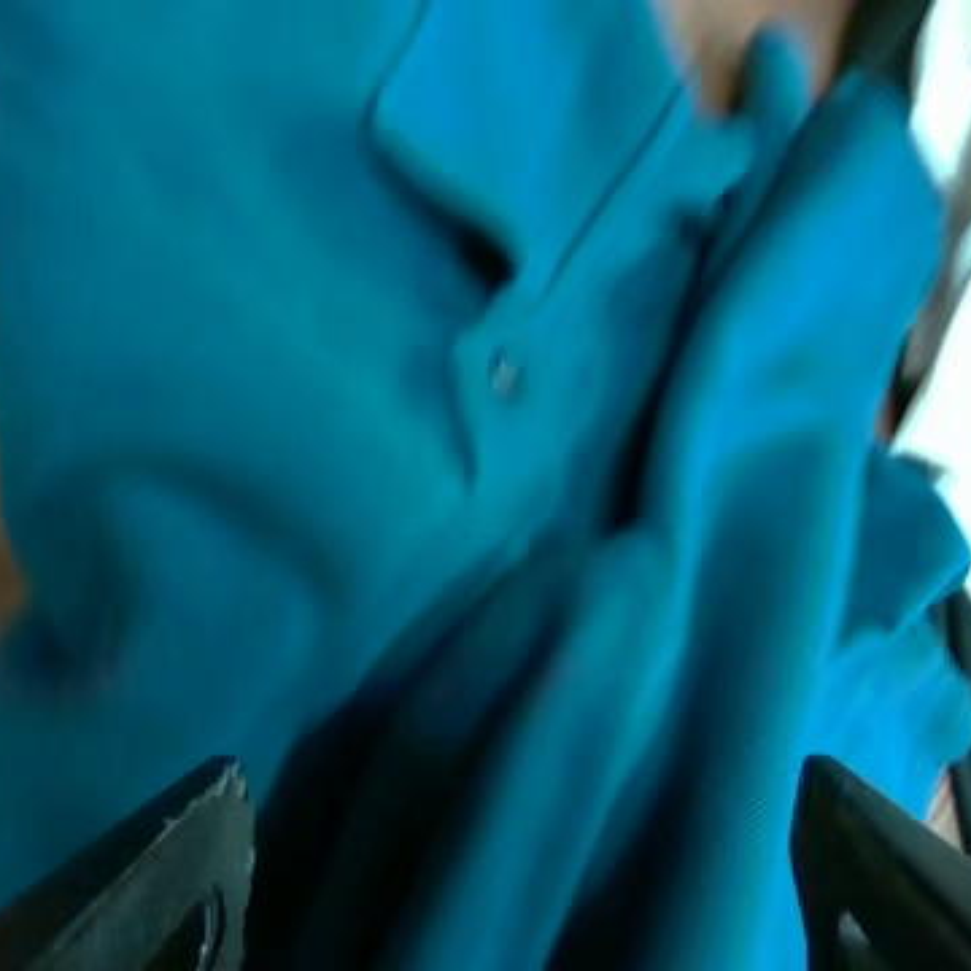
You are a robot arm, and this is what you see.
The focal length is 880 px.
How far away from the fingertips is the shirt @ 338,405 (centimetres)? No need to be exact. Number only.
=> 8
